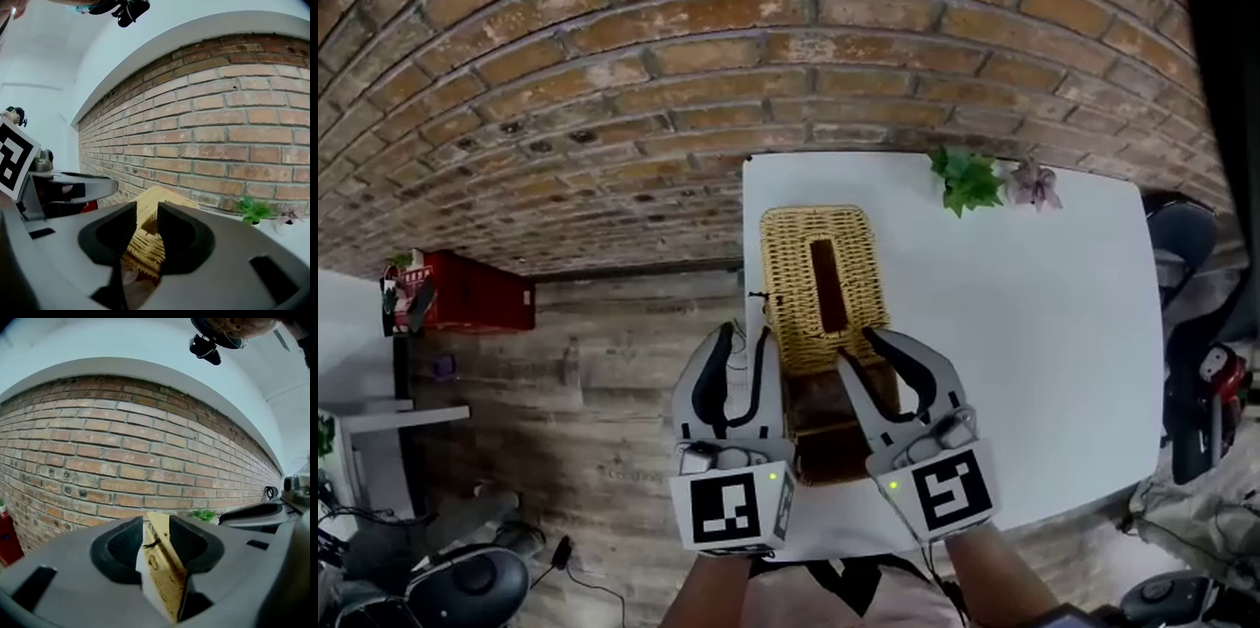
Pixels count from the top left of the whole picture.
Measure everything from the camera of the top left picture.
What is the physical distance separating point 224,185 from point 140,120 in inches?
18.12

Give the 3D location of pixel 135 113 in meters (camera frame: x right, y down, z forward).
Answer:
(-0.106, -0.232, 0.496)

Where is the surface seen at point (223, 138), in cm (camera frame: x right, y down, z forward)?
(22.1, -5.1, 27.4)

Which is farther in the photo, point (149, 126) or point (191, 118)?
point (149, 126)

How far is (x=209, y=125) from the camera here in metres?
0.298

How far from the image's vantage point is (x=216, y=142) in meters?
0.287

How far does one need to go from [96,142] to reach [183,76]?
0.867 m

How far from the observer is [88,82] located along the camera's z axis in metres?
0.634

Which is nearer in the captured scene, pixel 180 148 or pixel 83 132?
pixel 180 148

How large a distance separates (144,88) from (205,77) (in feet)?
0.998

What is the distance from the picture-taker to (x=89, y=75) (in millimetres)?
632

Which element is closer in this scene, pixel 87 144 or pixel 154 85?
pixel 154 85

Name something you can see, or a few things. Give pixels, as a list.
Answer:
- wicker lid (147, 249)

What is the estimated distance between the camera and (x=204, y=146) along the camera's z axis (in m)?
0.312

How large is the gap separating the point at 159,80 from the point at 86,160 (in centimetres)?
117.2

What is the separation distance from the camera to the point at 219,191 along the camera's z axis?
0.284m

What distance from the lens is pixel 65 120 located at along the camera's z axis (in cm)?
117.0

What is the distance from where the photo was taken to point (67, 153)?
4.004 ft
